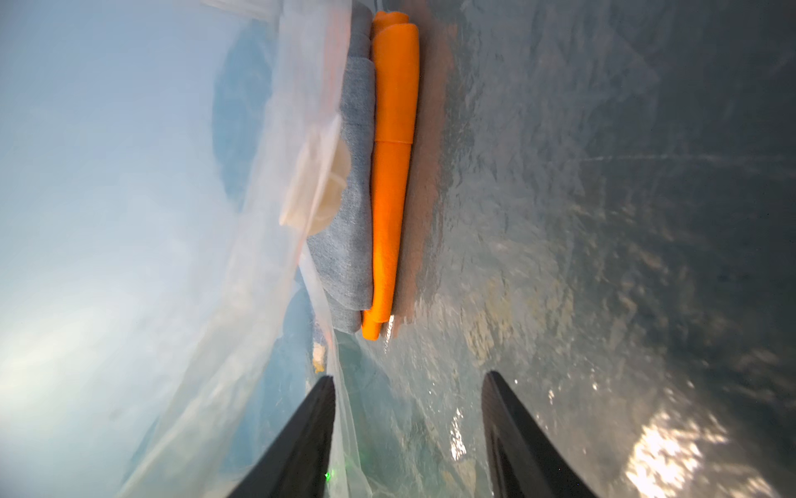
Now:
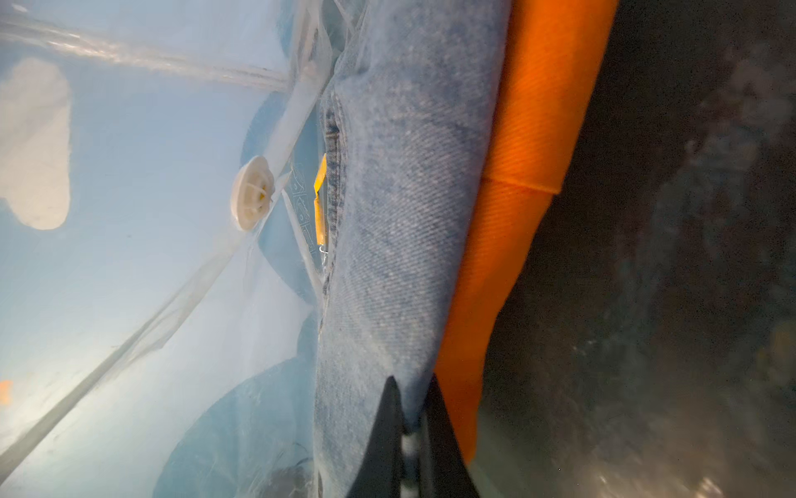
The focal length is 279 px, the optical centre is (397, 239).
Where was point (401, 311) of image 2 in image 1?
moved
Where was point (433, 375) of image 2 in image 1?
moved
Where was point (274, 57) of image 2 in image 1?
out of view
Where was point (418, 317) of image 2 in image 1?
moved
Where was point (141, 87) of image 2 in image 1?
out of view
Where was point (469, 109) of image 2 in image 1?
moved
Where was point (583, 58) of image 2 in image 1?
moved
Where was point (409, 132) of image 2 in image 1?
moved
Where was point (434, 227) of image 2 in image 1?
moved
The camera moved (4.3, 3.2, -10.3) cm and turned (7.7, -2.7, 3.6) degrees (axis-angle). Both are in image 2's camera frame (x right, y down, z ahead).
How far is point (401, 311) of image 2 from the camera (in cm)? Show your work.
Same point in image 1: it moved, so can't triangulate
Depth ≈ 8.8 cm
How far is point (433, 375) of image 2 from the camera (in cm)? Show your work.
Same point in image 1: it moved, so can't triangulate
Depth ≈ 8.2 cm
